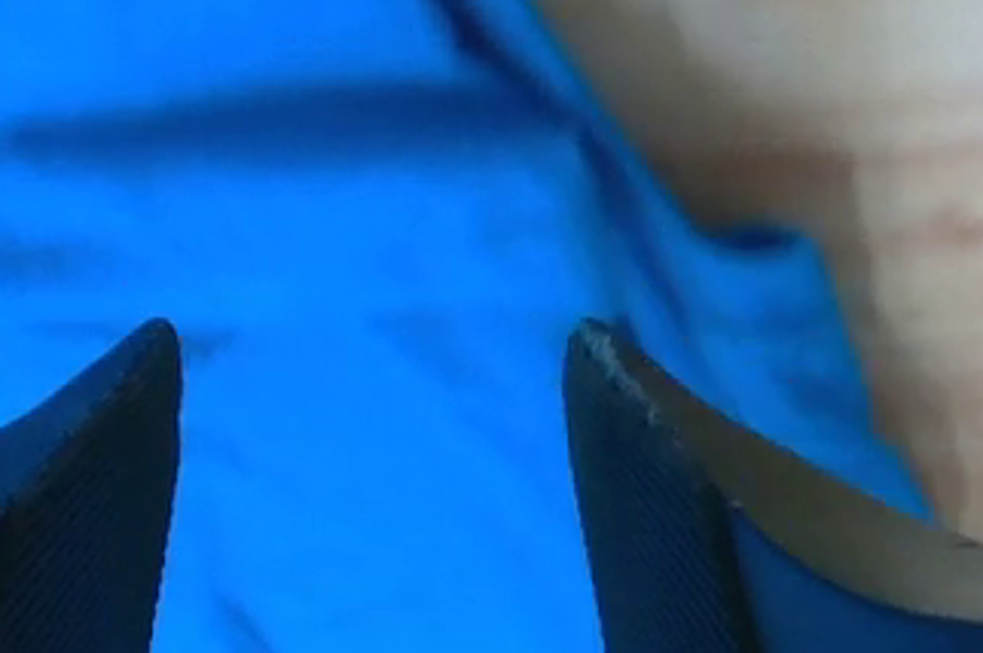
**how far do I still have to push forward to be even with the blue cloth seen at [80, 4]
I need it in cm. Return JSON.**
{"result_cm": 10.0}

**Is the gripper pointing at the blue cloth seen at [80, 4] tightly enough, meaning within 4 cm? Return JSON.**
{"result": false}

